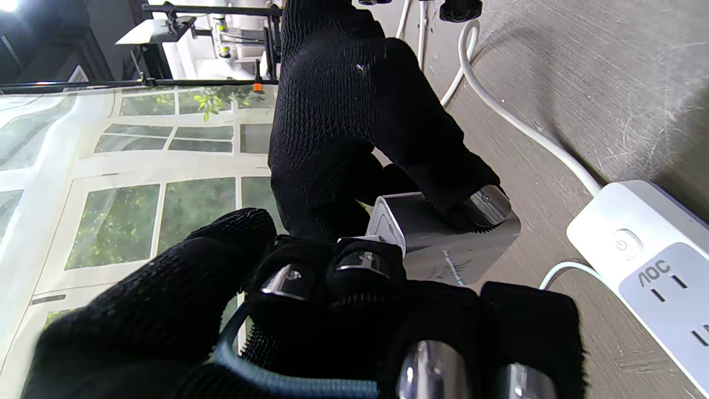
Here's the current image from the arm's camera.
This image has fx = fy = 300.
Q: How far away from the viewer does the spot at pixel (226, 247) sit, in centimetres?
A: 8.2 cm
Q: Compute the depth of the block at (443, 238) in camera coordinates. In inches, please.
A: 4.2 in
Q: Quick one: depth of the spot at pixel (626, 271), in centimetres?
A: 16.4 cm
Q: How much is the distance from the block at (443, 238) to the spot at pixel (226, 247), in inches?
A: 2.8 in
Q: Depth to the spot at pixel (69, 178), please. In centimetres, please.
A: 61.7 cm
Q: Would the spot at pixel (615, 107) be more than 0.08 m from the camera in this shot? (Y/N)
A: Y
